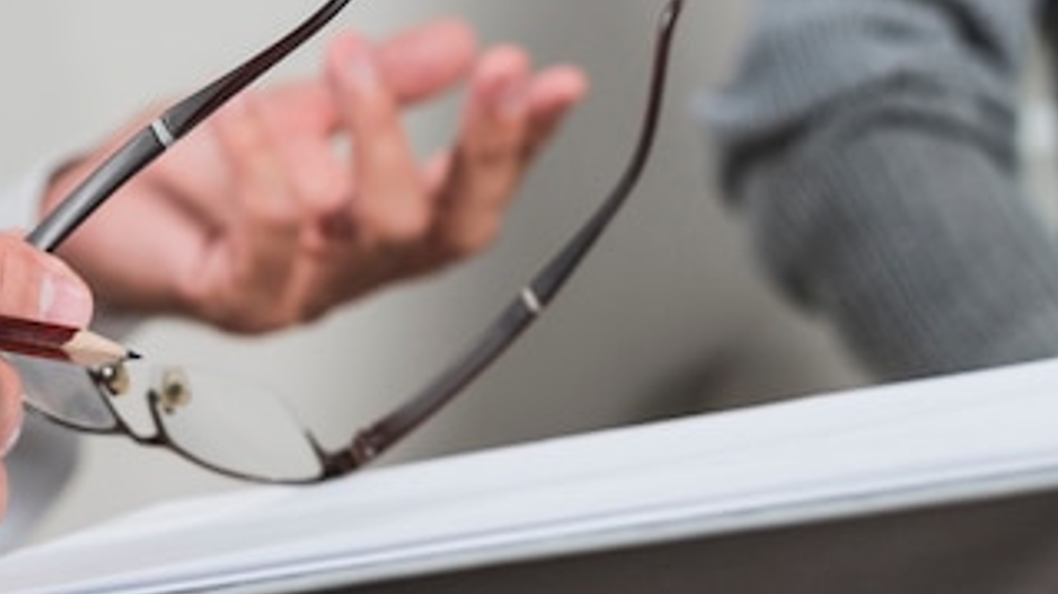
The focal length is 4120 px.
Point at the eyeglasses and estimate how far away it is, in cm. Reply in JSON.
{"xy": [240, 403], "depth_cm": 78.1}
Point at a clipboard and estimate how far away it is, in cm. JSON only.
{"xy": [691, 476], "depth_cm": 61.4}
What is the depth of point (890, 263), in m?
1.117
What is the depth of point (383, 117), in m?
0.931
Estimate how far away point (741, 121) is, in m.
1.156
